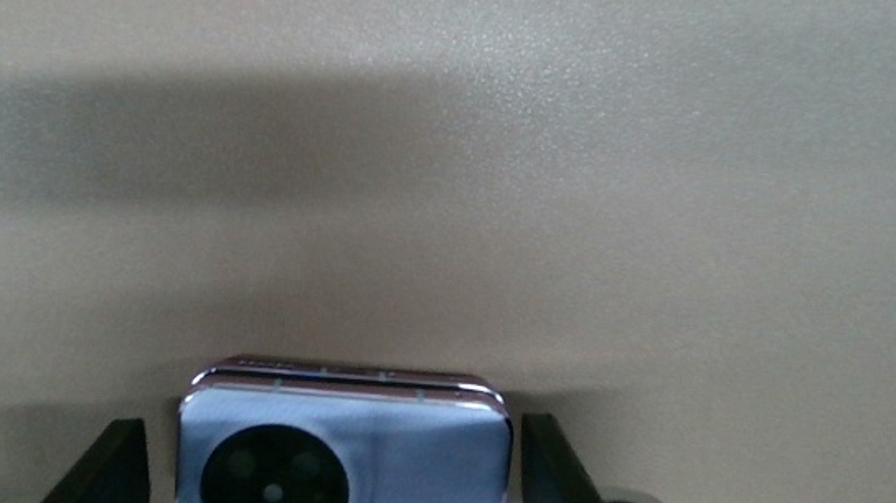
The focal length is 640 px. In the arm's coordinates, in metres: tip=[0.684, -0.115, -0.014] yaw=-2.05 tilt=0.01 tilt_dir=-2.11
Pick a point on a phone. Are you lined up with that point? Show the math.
Phone: pixel (324, 477)
Going straight down, the gripper lands at: (335, 427)
Gap right in the picture ~ -0.001 m
Gap up in the picture ~ 0.000 m
Picture right, in the arm's axes = (cos(yaw), sin(yaw)) = (cos(-2.05), sin(-2.05)) = (-0.461, -0.887)
Picture up, in the arm's axes = (-sin(yaw), cos(yaw)) = (0.887, -0.461)
Move = gap right * picture right + gap up * picture up = -0.001 * (-0.461, -0.887) + 0.000 * (0.887, -0.461) = (0.000, 0.001) m
Goal = tip + move = (0.684, -0.115) + (0.000, 0.001) = (0.684, -0.114) m
Distance to move = sqrt(0.000**2 + 0.001**2) = 0.001 m
Lined up (within 0.02 m)? 0.001 < 0.02, so yes
